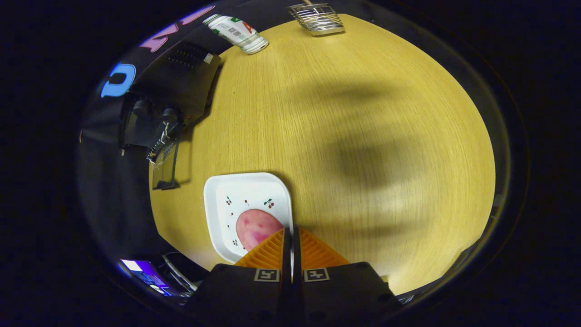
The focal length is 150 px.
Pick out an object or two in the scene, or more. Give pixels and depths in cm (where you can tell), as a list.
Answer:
- white can [236, 32]
- wire basket [317, 18]
- white square plate [240, 195]: 18.7 cm
- wooden table [363, 136]: 12.9 cm
- lit screen [143, 270]
- wire rack [159, 145]

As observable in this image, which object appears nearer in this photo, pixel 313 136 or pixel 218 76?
pixel 313 136

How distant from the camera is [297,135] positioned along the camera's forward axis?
16.1 cm

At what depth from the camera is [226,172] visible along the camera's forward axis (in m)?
0.212

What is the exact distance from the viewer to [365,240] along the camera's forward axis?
0.398 ft

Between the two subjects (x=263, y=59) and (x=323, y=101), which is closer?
(x=323, y=101)

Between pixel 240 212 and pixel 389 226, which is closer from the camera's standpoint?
pixel 389 226

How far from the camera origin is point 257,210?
171mm

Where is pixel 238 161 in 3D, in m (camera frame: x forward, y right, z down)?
(0.200, -0.079, -0.014)

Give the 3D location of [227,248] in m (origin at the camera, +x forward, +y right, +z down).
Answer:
(0.195, -0.110, 0.149)

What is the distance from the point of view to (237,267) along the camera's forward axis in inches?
2.57

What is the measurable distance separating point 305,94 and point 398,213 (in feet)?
0.593

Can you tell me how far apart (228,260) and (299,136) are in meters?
0.227

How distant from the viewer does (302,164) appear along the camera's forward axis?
0.513ft

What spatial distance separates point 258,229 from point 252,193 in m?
0.052

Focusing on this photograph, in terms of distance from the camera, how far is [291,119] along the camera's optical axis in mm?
165

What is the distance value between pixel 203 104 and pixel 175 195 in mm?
292

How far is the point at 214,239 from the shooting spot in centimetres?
19.1
